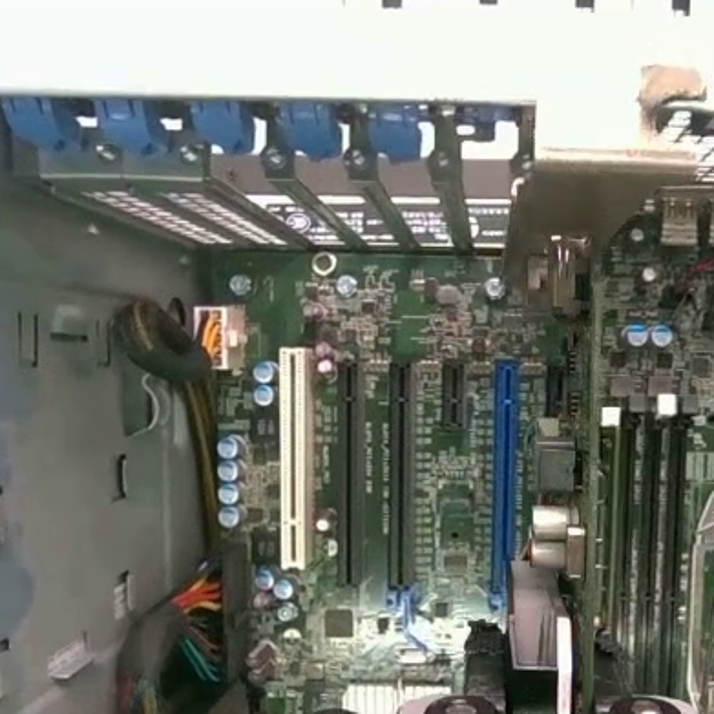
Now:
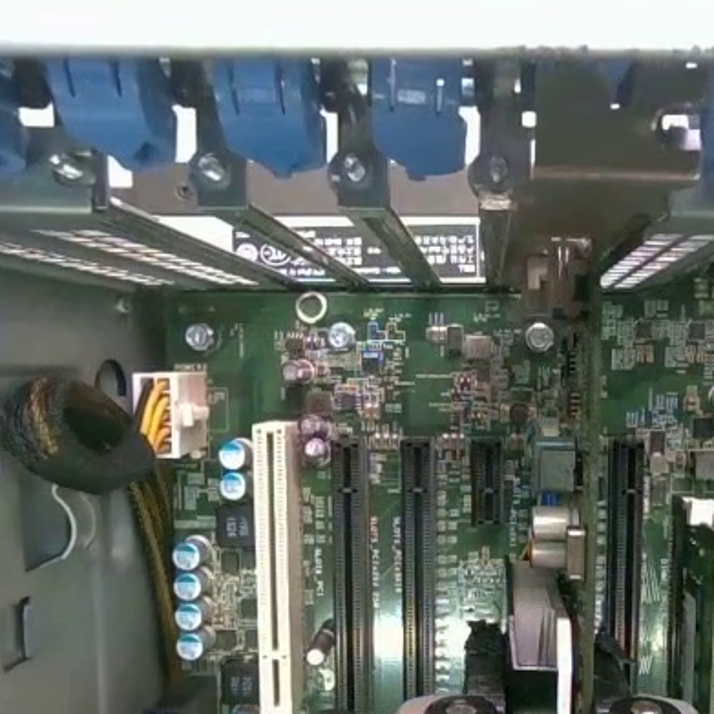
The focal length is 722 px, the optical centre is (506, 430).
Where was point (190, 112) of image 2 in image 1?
[263, 122]
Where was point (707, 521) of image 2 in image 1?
[615, 423]
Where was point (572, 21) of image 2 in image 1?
[461, 87]
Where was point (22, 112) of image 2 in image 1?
[165, 121]
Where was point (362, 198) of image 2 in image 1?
[364, 176]
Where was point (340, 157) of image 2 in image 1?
[350, 151]
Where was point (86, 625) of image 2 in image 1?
[158, 487]
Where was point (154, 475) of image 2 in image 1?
[205, 386]
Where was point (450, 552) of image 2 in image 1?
[425, 450]
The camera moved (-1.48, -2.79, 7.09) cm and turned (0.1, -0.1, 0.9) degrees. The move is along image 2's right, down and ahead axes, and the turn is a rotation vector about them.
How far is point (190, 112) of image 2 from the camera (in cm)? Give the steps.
Same point in image 1: (263, 122)
Lens distortion: small
Corrected for the turn = (263, 122) rotated by (-0.1, 0.1, -0.9) degrees = (260, 128)
Parallax in x = 260 − 190 = 70 px
Pixels from centre = 260 − 506 = -246 px
Depth = (focal length × move right − pixels from centre × move ahead) / parallax = (722 × (-1.48) − (-246) × 7.09) / 70 = (-1068.56 − (-1744.14)) / 70 = 675.58 / 70 = 9.7 cm
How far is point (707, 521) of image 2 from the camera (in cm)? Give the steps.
Same point in image 1: (615, 423)
Lens distortion: small
Corrected for the turn = (615, 423) rotated by (-0.1, 0.1, -0.9) degrees = (616, 423)
Parallax in y = 423 − 521 = -98 px
Pixels from centre = 423 − 430 = -7 px
Depth = (focal length × move down − pixels from centre × move ahead) / parallax = (722 × (-2.79) − (-7) × 7.09) / (-98) = (-2014.38 − (-49.63)) / (-98) = -1964.75 / (-98) = 20.0 cm
